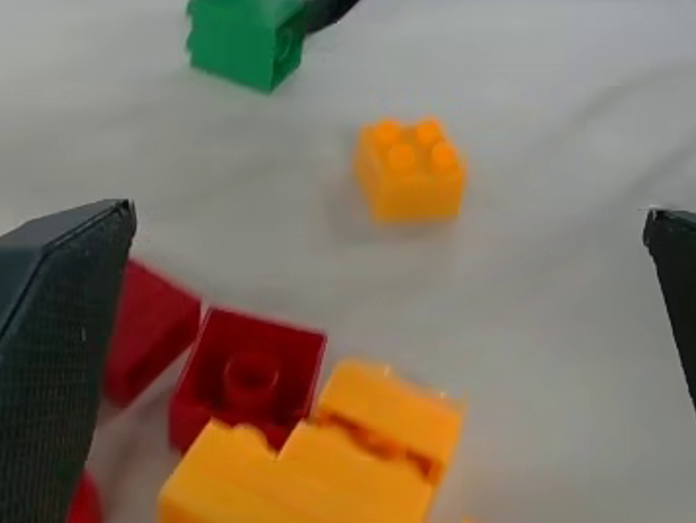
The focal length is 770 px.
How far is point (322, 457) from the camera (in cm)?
15.6
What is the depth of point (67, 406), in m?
0.078
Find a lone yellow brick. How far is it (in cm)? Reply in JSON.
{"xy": [408, 166], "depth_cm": 25.9}
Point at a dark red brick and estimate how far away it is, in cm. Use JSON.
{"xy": [244, 375], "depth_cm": 18.8}
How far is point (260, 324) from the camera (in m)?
0.194
